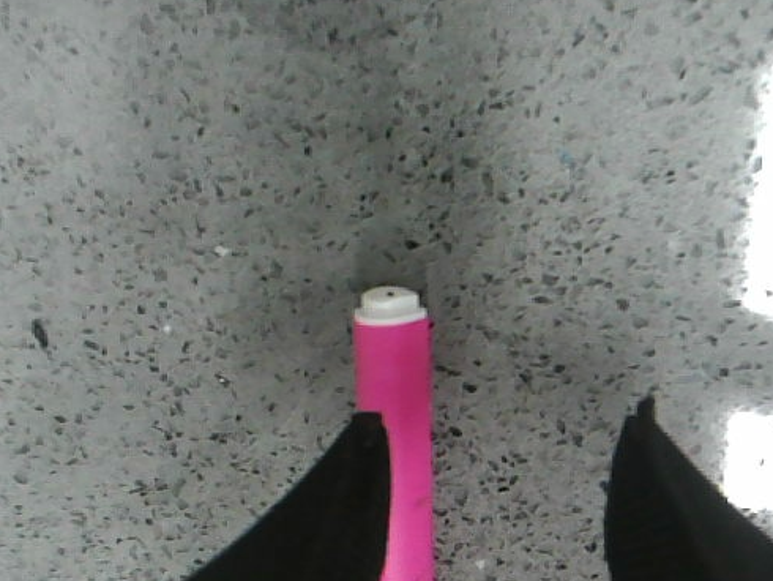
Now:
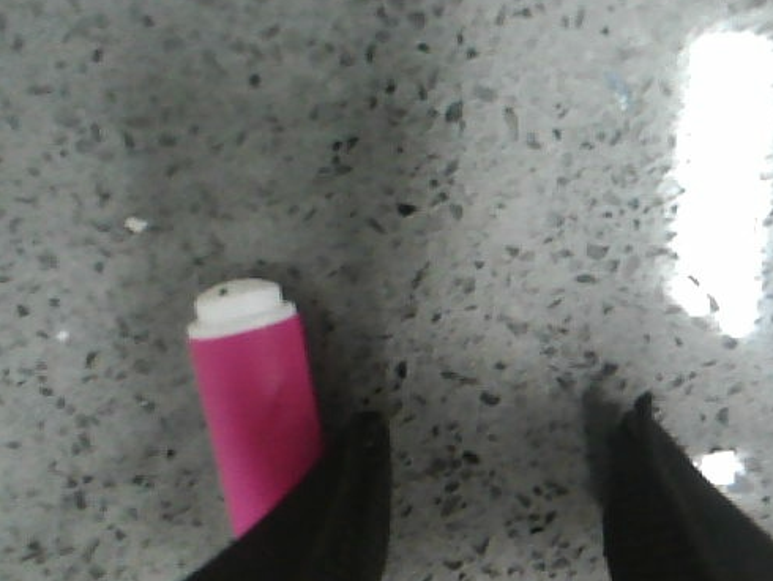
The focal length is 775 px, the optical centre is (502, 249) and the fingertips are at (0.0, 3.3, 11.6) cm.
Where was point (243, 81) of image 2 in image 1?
[300, 151]
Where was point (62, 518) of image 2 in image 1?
[160, 463]
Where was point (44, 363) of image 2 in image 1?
[154, 348]
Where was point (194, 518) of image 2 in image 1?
[254, 467]
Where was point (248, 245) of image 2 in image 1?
[299, 268]
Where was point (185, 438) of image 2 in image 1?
[249, 407]
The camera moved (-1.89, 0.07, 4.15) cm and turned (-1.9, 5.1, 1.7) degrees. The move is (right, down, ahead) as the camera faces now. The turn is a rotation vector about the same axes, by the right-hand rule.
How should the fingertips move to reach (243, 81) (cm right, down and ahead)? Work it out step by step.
Match in image 1: (300, 151)
Lens distortion: small
With the camera's turn undone = (300, 151) rotated by (1.9, -5.1, -1.7) degrees = (220, 129)
Parallax in y = 129 - 81 = 48 px
Pixels from centre = 129 - 249 = -120 px
Depth = (focal length · move down - pixels from centre · move ahead) / parallax = (775 · 0.07 - (-120) · 4.15) / 48 = (54.25 - (-498)) / 48 = 552.25 / 48 = 11.5 cm
Right of the camera = (x - centre x) · depth / focal length = (243 - 502) · 11.5 / 775 = -3.8 cm
Down from the camera = (y - centre y) · depth / focal length = (81 - 249) · 11.5 / 775 = -2.5 cm
From the fingertips = (right, down, depth) - fingertips = (-3.8, -2.5, 11.5) - (0.0, 3.3, 11.6) = (-3.8, -5.8, -0.1) cm
If I closed now, would that point be between the fingertips? no
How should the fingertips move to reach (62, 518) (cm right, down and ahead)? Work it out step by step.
Match in image 1: (160, 463)
Lens distortion: small
With the camera's turn undone = (160, 463) rotated by (1.9, -5.1, -1.7) degrees = (84, 456)
Parallax in y = 456 - 518 = -62 px
Pixels from centre = 456 - 249 = 207 px
Depth = (focal length · move down - pixels from centre · move ahead) / parallax = (775 · 0.07 - 207 · 4.15) / (-62) = (54.25 - 859.05) / (-62) = -804.8 / (-62) = 13.0 cm
Right of the camera = (x - centre x) · depth / focal length = (62 - 502) · 13.0 / 775 = -7.4 cm
Down from the camera = (y - centre y) · depth / focal length = (518 - 249) · 13.0 / 775 = 4.5 cm
From the fingertips = (right, down, depth) - fingertips = (-7.4, 4.5, 13.0) - (0.0, 3.3, 11.6) = (-7.4, 1.2, 1.4) cm
If I closed now, would that point be between the fingertips? no
